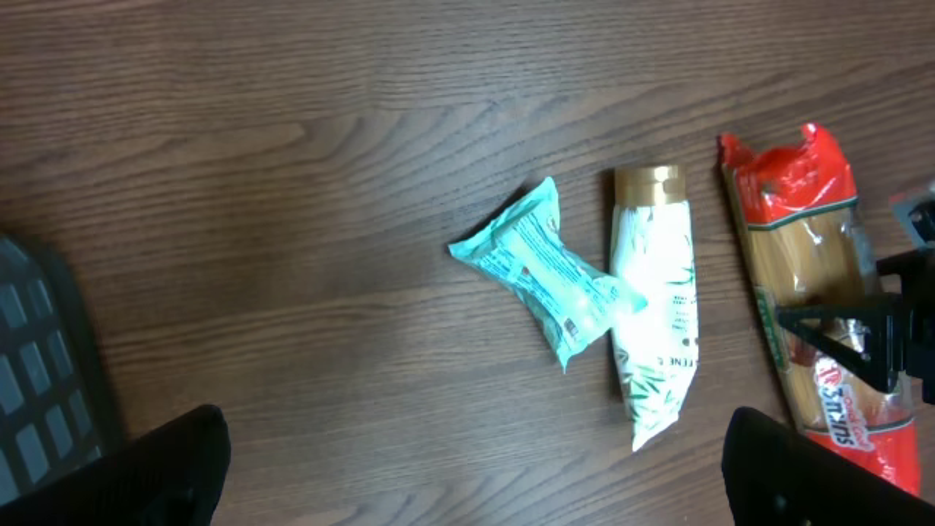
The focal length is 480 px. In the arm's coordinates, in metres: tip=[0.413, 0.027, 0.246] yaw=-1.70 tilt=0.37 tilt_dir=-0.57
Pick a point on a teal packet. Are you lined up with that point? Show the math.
Teal packet: pixel (576, 298)
Where the gripper would land: (410, 268)
Offset right in the picture ≈ 0.112 m
Offset up in the picture ≈ -0.017 m
Picture right, in the arm's axes = (cos(yaw), sin(yaw)) = (cos(-1.70), sin(-1.70)) = (-0.129, -0.992)
Picture up, in the arm's axes = (-sin(yaw), cos(yaw)) = (0.992, -0.129)
Move = offset right × picture right + offset up × picture up = 0.112 × (-0.129, -0.992) + (-0.017) × (0.992, -0.129) = (-0.031, -0.109) m
Target = tip + move = (0.413, 0.027) + (-0.031, -0.109) = (0.382, -0.082) m
Distance to move = √((-0.031)² + (-0.109)²) = 0.113 m
Lined up (within 0.02 m)? 0.113 ≥ 0.02, so no
